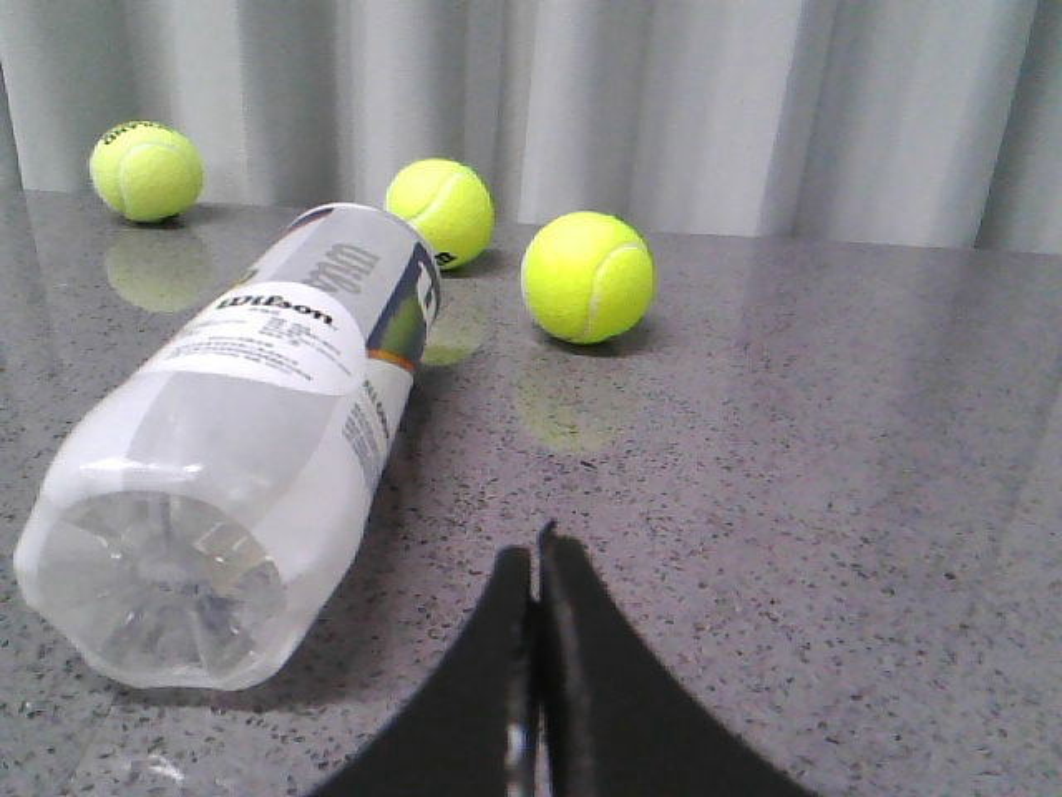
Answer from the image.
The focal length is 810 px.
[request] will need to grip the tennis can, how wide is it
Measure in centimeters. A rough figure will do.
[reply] About 7 centimeters
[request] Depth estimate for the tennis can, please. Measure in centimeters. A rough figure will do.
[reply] About 19 centimeters
